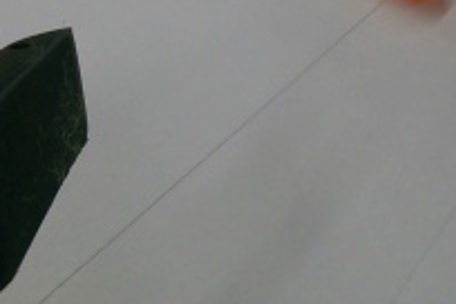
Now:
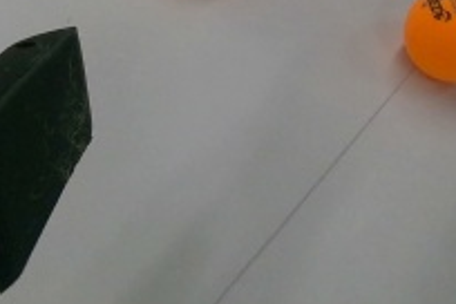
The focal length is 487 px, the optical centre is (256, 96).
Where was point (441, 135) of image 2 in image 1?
[413, 33]
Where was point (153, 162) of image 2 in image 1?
[208, 43]
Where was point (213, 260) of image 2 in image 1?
[250, 97]
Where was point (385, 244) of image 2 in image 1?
[369, 93]
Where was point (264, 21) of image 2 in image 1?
out of view
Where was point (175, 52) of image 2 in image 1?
out of view
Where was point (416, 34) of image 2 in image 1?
out of view
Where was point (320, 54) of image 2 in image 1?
out of view
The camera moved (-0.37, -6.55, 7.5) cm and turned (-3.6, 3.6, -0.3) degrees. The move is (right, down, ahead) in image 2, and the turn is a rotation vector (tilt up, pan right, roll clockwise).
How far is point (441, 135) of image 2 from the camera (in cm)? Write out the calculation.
Same point in image 1: (413, 33)
Lens distortion: small
Corrected for the turn = (413, 33) rotated by (3.6, -3.6, 0.3) degrees = (382, 4)
Shift in y = 4 - 135 = -131 px
Pixels from centre = 4 - 96 = -92 px
Depth = (focal length × move down - pixels from centre × move ahead) / shift = (487 × (-6.55) - (-92) × 7.5) / (-131) = (-3189.85 - (-690)) / (-131) = -2499.85 / (-131) = 19.1 cm
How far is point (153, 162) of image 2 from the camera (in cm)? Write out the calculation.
Same point in image 1: (208, 43)
Lens distortion: small
Corrected for the turn = (208, 43) rotated by (3.6, -3.6, 0.3) degrees = (177, 11)
Shift in y = 11 - 162 = -151 px
Pixels from centre = 11 - 96 = -85 px
Depth = (focal length × move down - pixels from centre × move ahead) / shift = (487 × (-6.55) - (-85) × 7.5) / (-151) = (-3189.85 - (-637.5)) / (-151) = -2552.35 / (-151) = 16.9 cm
